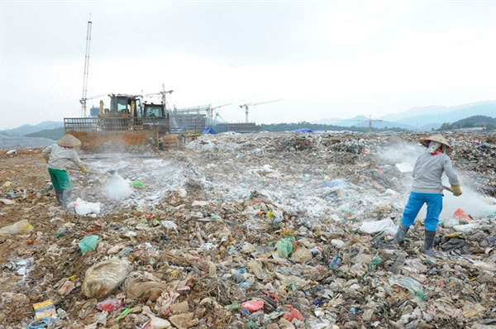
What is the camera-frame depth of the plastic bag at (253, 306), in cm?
243.6
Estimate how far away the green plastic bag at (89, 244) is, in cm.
329.1
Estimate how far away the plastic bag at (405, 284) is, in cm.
278.1
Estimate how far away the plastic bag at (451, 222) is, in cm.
442.2
